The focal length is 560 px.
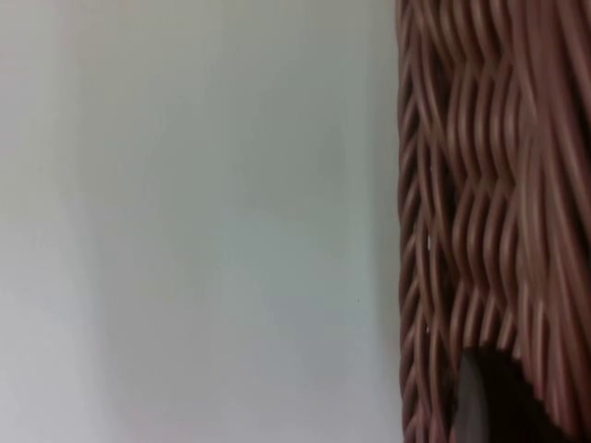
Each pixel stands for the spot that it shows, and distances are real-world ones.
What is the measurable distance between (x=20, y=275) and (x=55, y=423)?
6.2 cm

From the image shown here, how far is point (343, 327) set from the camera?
0.27m

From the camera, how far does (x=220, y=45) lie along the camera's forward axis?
0.23 meters

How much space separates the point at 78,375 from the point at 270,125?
0.427 ft

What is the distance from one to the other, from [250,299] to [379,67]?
12.2 cm

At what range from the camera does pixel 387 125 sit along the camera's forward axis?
0.27 meters

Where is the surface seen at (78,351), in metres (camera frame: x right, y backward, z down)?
(-0.089, -0.229, 0.048)

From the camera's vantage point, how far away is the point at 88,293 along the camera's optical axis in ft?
0.75

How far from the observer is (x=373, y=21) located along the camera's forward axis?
0.26 meters

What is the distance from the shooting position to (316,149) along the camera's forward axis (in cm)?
25.6

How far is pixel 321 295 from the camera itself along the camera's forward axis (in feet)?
0.88

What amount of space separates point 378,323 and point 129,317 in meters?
0.12

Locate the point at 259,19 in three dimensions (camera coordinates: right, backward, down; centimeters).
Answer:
(-1.7, -23.9, -8.9)

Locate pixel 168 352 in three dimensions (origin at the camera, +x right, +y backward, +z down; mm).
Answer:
(-56, -243, 52)

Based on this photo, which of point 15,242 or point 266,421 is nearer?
point 15,242

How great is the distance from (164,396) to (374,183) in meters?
0.14

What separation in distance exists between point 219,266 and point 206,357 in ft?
0.14

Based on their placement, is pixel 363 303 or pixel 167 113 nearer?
pixel 167 113

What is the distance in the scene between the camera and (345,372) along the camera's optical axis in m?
0.28

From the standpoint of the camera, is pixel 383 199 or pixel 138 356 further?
pixel 383 199

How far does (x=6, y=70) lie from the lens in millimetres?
207
